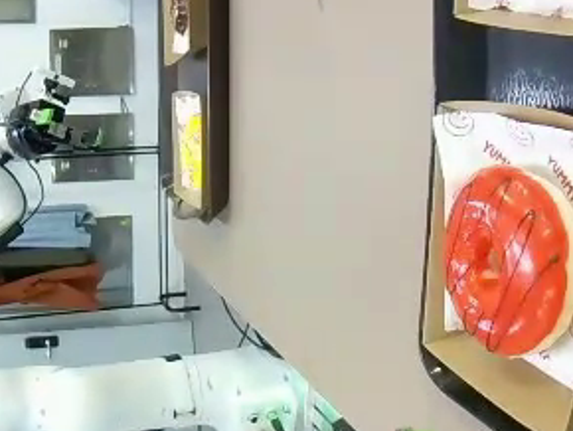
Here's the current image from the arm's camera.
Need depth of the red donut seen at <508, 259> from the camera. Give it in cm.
32.7 cm

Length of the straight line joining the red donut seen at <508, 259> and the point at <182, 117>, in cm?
67.7 cm

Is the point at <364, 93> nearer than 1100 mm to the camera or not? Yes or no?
yes

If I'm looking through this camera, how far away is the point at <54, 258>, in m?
4.203 m

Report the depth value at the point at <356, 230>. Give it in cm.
56.4 cm

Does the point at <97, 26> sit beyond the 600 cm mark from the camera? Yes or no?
no

